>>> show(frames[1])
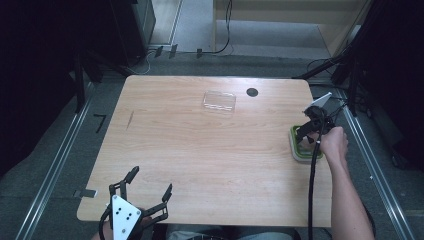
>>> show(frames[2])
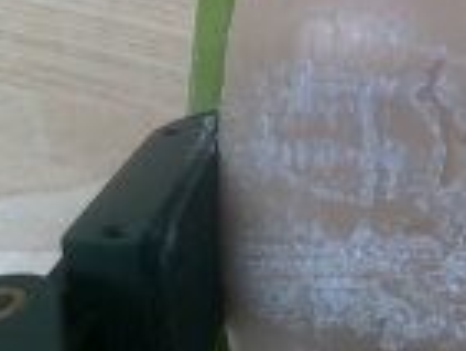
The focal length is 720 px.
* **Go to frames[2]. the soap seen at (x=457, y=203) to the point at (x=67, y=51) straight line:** 4.0 in
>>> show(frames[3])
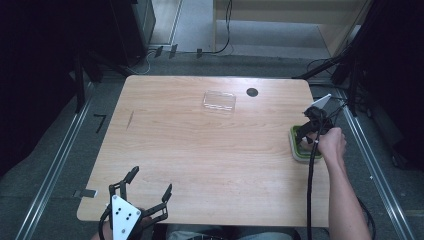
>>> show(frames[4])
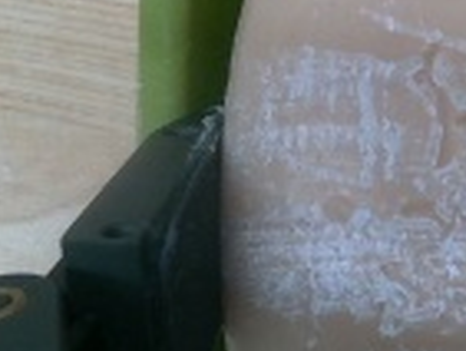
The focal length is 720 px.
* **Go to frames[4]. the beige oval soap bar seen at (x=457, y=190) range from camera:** 2.7 in
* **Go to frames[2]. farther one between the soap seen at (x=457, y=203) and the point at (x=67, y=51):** The point at (x=67, y=51)
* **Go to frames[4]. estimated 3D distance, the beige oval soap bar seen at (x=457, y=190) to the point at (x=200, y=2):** 1.8 in
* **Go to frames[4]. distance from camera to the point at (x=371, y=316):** 2.9 in
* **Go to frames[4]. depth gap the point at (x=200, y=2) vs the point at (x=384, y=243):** 1.1 in
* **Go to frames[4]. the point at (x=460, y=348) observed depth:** 2.8 in
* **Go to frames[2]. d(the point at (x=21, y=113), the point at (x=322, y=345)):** 4.0 in
